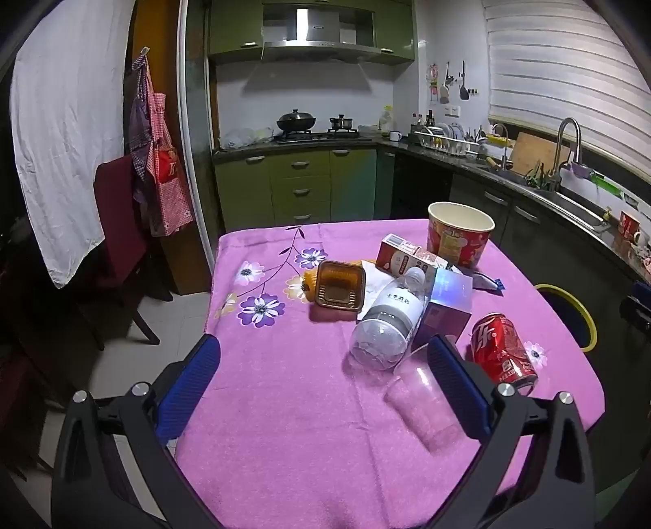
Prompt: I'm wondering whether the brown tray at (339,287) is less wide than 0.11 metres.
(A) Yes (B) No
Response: (A) Yes

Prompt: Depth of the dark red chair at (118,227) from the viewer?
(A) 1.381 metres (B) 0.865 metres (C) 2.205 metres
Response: (B) 0.865 metres

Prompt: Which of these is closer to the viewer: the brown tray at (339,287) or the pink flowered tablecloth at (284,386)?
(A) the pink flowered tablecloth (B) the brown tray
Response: (A) the pink flowered tablecloth

